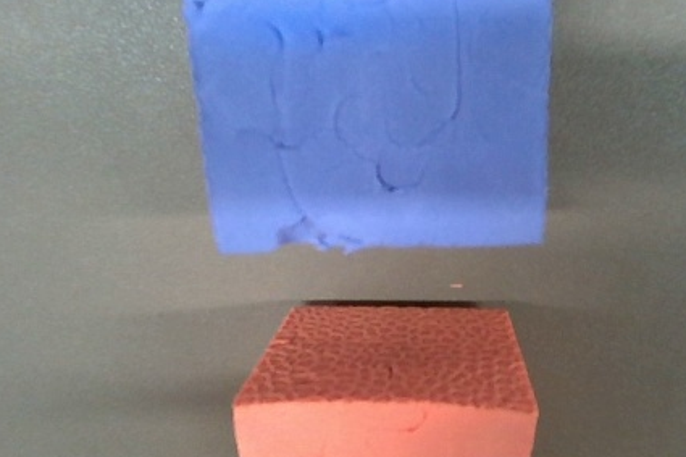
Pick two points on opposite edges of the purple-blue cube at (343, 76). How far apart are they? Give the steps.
True span ~ 6.0 cm
Edges: (192, 76), (549, 76)
Span in pixels = 549 - 192 = 357 px
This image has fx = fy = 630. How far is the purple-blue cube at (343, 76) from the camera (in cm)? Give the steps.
Depth = focal length * true span / span in pixels = 630 * 6.0 / 357 = 10.6 cm
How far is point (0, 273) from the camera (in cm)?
17.4
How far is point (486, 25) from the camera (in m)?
0.10
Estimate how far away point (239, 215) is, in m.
0.11
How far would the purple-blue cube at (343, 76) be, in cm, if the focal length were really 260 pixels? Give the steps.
Depth = focal length * true span / span in pixels = 260 * 6.0 / 357 = 4.4 cm
